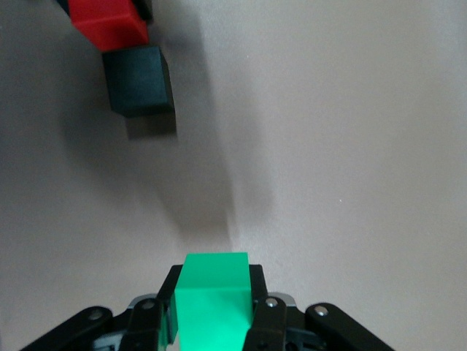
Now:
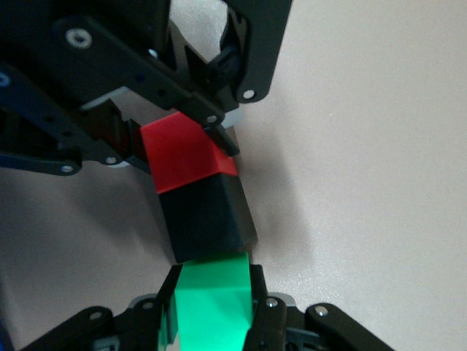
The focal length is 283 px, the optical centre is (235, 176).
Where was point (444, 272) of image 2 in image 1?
[317, 190]
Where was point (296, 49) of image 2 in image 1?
out of view
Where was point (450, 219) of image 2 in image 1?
[328, 149]
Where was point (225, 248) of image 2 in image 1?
moved
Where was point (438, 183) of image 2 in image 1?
[324, 120]
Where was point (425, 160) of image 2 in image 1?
[316, 101]
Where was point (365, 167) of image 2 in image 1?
[270, 98]
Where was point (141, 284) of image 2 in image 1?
[69, 171]
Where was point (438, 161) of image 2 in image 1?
[326, 103]
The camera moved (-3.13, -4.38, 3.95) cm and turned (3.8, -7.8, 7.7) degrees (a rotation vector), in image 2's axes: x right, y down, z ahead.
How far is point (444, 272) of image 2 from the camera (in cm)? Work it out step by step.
Match in image 1: (317, 190)
Lens distortion: small
Corrected for the turn = (317, 190) rotated by (-3.8, 7.8, -7.7) degrees = (364, 196)
Shift in x = 364 − 444 = -80 px
Pixels from centre = 364 − 235 = 129 px
Depth = (focal length × move right − pixels from centre × move ahead) ÷ shift = (283 × (-3.13) − 129 × 3.95) ÷ (-80) = (-885.79 − 509.55) ÷ (-80) = -1395.34 ÷ (-80) = 17.4 cm
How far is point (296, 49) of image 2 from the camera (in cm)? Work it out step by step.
Match in image 1: out of view, so can't triangulate
Depth ≈ 17.5 cm
